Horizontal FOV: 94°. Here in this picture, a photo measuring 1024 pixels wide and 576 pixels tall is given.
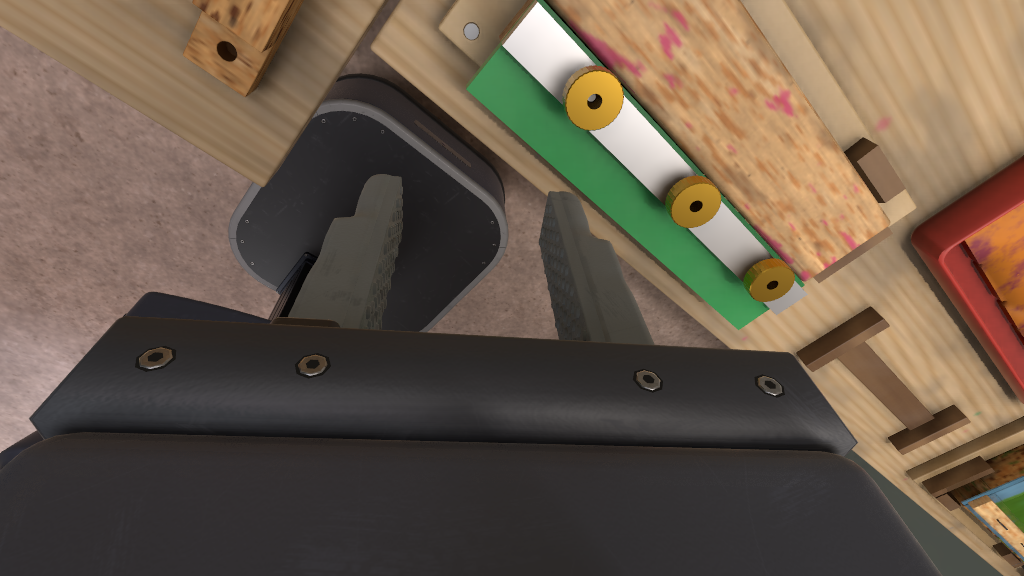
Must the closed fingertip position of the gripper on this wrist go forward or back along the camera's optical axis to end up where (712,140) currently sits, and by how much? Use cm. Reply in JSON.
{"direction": "forward", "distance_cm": 8.8}

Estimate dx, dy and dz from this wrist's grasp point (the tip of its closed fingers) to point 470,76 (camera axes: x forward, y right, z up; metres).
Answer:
(0.093, -0.009, 0.086)

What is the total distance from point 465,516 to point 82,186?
150.6 cm

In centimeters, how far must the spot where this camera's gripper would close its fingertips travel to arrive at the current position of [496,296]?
125.9

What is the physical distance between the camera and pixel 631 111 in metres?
0.229

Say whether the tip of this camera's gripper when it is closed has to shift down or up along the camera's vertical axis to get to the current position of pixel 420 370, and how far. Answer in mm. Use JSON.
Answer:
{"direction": "down", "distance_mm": 38}

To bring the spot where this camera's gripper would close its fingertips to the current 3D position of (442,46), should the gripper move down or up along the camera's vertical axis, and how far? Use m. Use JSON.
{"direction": "up", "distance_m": 0.097}

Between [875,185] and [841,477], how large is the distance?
0.287 m

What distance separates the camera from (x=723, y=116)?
0.793 feet

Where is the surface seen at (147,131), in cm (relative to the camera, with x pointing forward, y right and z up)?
(107.5, -81.1, 34.8)

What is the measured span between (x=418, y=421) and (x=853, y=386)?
49.0 cm

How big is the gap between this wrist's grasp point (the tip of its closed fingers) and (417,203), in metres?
0.819

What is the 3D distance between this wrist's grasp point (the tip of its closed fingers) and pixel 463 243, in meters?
0.857

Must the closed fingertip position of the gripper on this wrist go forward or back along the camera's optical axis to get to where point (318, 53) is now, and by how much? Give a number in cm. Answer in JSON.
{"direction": "forward", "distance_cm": 8.2}

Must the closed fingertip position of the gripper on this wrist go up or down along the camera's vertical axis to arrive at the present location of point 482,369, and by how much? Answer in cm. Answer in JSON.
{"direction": "down", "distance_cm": 3.8}

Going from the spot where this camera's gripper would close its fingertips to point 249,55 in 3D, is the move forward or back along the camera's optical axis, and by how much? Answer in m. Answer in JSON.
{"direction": "forward", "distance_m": 0.067}

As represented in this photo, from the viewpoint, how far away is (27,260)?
124.6 cm

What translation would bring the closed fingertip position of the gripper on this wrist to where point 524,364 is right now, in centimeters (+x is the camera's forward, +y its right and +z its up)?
(-8.6, 1.5, -3.8)

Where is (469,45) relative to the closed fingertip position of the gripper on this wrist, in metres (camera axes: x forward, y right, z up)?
(0.073, -0.008, 0.092)

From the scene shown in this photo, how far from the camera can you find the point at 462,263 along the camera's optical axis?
1041mm
